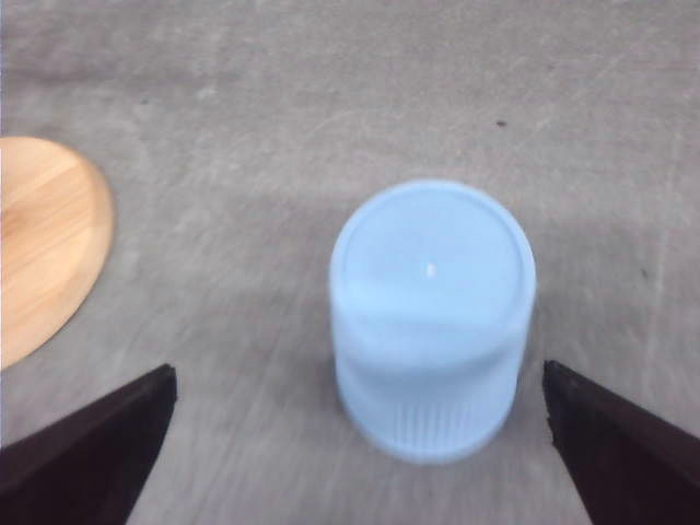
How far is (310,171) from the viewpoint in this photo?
28.8cm

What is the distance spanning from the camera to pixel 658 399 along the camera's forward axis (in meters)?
0.218

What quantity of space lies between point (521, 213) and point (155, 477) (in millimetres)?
217

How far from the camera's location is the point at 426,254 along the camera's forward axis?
0.138m

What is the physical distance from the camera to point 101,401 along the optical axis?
10.0 centimetres

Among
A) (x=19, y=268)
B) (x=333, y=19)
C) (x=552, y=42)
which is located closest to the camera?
(x=19, y=268)

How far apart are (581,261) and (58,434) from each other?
9.15 inches

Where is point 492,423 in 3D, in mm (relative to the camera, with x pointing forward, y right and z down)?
(213, 57, 70)

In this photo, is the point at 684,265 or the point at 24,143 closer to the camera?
the point at 684,265

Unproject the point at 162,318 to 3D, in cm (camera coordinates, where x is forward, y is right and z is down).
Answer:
(25.7, -10.2, 3.0)

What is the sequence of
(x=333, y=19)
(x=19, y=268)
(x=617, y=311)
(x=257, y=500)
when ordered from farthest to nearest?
(x=333, y=19), (x=19, y=268), (x=617, y=311), (x=257, y=500)

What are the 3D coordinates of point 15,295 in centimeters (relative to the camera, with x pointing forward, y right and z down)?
(26.0, -18.0, 1.8)

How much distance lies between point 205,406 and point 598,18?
32.9cm

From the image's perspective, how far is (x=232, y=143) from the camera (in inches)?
11.89

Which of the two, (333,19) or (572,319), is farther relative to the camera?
(333,19)

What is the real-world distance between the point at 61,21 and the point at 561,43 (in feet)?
1.161

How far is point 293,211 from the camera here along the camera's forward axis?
27.7cm

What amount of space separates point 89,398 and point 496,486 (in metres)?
0.194

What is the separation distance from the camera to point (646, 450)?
0.268 feet

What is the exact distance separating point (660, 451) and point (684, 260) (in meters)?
0.199

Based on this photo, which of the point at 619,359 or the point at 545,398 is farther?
the point at 619,359

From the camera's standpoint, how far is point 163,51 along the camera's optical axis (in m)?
0.342

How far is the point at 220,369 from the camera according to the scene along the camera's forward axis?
0.242 m
